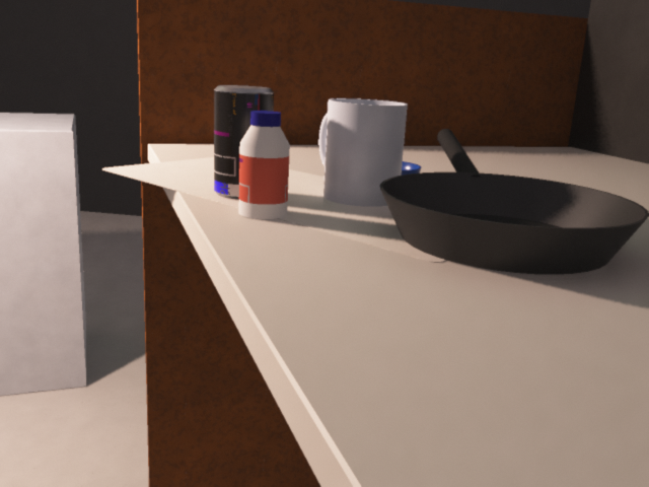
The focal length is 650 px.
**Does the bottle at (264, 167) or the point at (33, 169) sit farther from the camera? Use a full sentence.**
In terms of distance to the camera, between the bottle at (264, 167) and the point at (33, 169) the larger belongs to the point at (33, 169).

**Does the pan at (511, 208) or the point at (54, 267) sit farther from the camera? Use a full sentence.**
In terms of distance to the camera, between the pan at (511, 208) and the point at (54, 267) the larger belongs to the point at (54, 267).

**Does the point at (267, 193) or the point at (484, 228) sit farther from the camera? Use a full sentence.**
In terms of distance to the camera, between the point at (267, 193) and the point at (484, 228) the larger belongs to the point at (267, 193).

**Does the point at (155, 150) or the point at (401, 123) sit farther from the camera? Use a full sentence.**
In terms of distance to the camera, between the point at (155, 150) and the point at (401, 123) the larger belongs to the point at (155, 150).

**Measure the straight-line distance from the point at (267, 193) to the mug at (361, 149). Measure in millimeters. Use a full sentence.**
Between the point at (267, 193) and the mug at (361, 149), the distance is 132 millimeters.

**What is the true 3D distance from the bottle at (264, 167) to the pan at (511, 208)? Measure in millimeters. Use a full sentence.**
The real-world distance between the bottle at (264, 167) and the pan at (511, 208) is approximately 273 millimeters.

